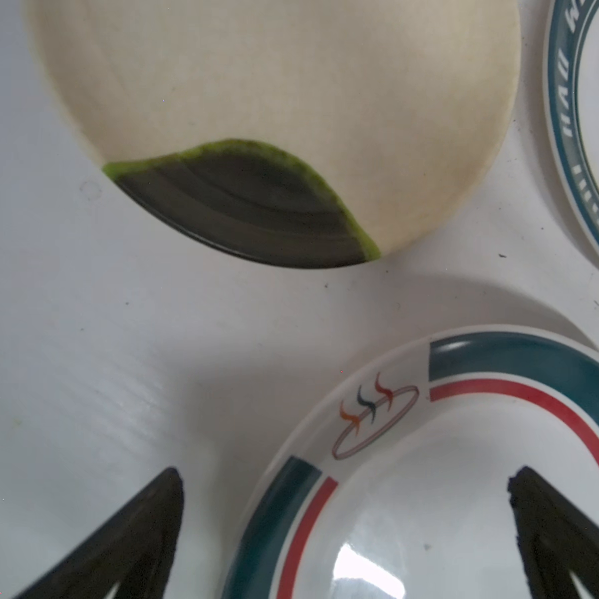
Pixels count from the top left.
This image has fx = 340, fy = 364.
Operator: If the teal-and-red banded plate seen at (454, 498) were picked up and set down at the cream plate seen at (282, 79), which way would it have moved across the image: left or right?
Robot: Left
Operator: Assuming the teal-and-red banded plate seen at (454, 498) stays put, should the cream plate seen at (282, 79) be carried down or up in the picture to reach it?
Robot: Down
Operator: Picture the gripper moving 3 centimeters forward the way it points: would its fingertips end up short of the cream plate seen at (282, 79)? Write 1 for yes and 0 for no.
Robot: 1
